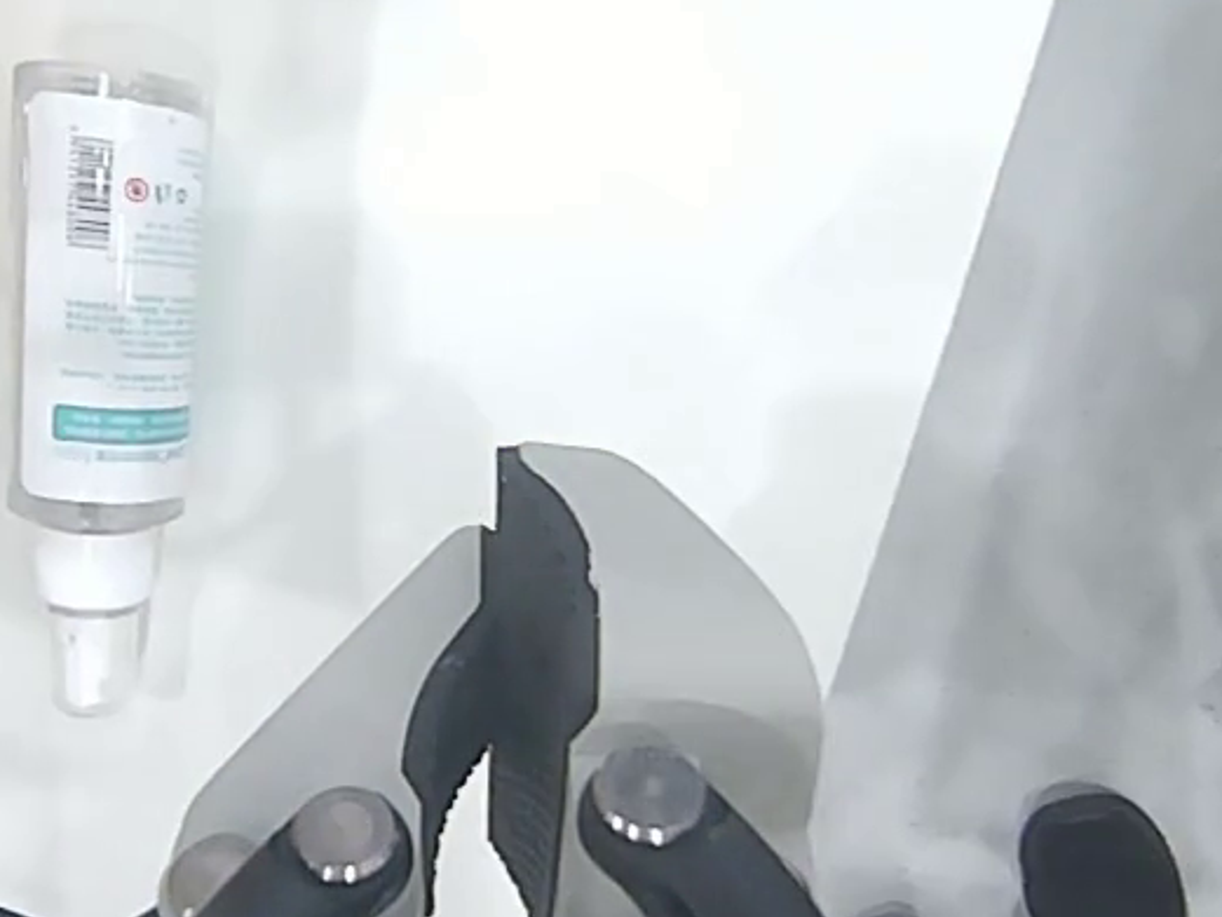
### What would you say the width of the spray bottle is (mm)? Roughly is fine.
36

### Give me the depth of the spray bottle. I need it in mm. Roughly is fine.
234

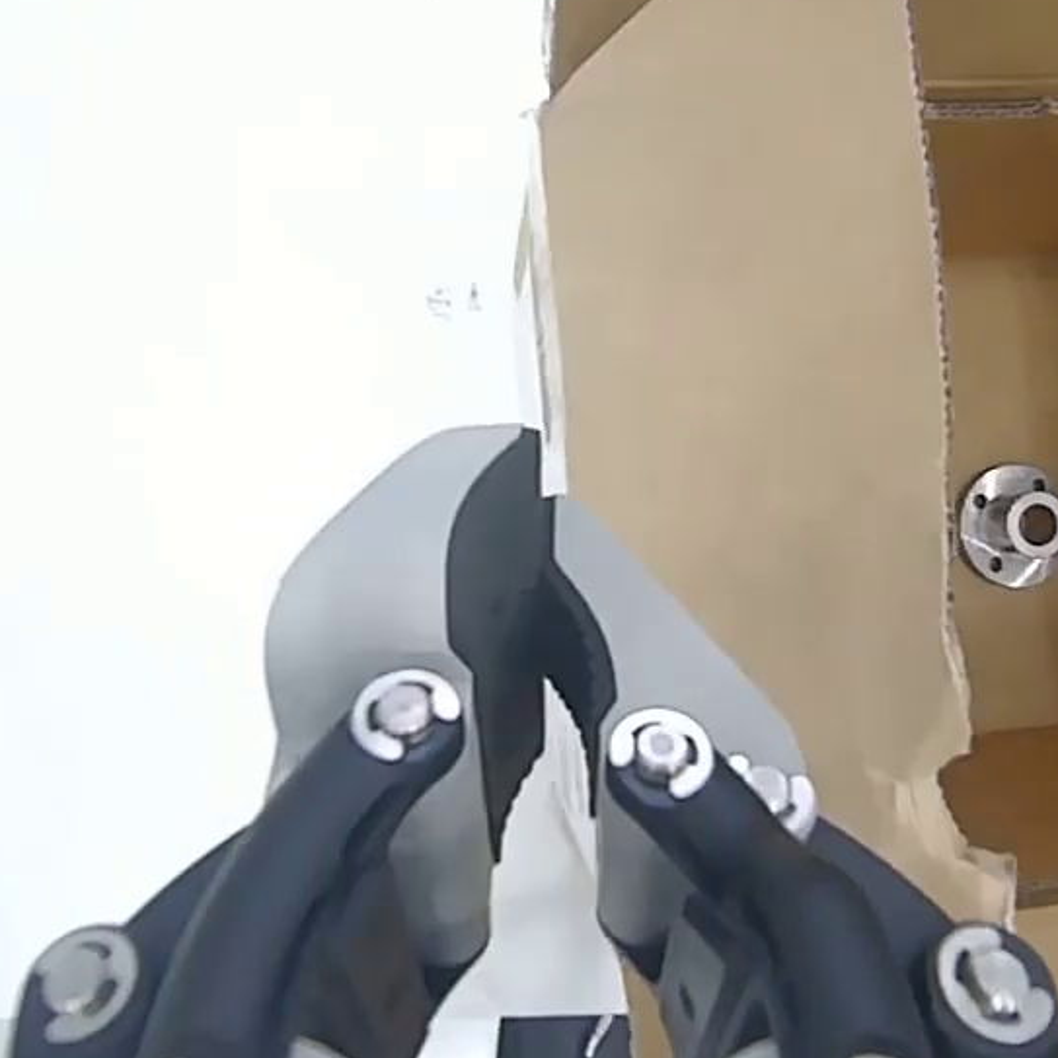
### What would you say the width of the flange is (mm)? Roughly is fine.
54

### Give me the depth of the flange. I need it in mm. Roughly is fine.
413

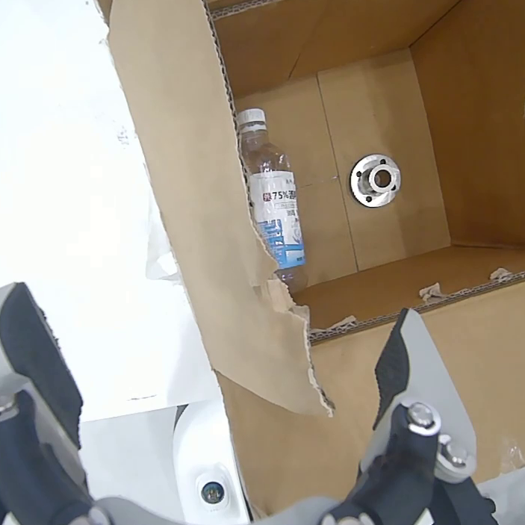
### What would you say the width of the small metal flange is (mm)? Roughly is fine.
57

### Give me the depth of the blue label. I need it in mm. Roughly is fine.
335

